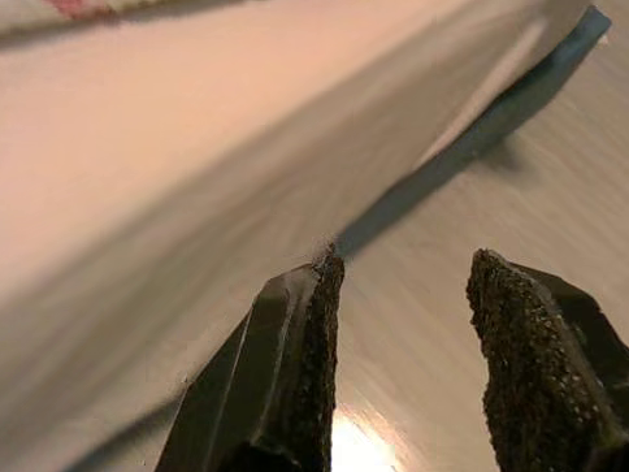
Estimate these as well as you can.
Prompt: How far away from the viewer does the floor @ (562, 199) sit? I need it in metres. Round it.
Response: 0.83 metres

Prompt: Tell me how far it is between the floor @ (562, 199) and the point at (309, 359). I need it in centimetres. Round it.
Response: 87 centimetres

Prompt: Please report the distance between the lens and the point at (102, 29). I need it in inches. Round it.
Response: 16 inches

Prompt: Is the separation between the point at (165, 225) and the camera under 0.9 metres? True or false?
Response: true

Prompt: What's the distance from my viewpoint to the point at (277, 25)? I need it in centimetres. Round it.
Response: 41 centimetres

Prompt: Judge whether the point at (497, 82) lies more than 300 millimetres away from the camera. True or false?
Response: true

